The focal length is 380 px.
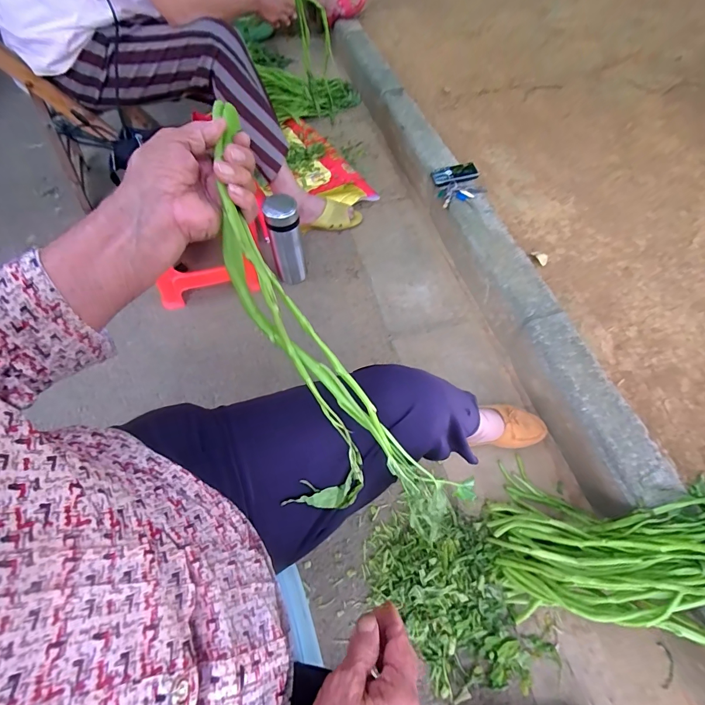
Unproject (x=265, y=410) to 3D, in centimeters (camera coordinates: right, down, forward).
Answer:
(-9.8, 6.5, 42.7)

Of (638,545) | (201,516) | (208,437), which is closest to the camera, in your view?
(201,516)

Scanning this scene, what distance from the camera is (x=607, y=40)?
145.1cm

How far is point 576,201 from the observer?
1059 millimetres

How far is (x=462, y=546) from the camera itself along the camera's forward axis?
2.284 feet

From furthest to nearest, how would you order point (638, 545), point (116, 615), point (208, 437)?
1. point (638, 545)
2. point (208, 437)
3. point (116, 615)

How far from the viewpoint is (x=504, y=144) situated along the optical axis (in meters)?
1.176

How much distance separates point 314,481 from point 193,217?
0.273 m

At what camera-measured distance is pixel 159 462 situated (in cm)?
33.4

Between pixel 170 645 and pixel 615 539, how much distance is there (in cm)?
68.3

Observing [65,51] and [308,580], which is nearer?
[308,580]

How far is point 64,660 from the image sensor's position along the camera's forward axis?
181mm

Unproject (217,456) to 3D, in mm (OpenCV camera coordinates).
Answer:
(-143, 110, 400)

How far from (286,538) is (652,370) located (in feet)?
2.738

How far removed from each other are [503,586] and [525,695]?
14.9 centimetres

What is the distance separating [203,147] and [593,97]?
1.532 m

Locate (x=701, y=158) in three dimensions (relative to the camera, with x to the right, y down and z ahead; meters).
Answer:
(1.047, -0.584, 1.136)

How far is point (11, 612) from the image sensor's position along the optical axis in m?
0.169

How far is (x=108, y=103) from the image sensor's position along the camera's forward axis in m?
0.946

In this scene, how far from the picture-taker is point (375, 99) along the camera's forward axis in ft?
4.239

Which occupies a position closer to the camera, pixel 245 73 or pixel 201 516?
pixel 201 516

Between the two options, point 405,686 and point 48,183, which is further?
point 48,183

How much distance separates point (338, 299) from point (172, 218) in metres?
0.714
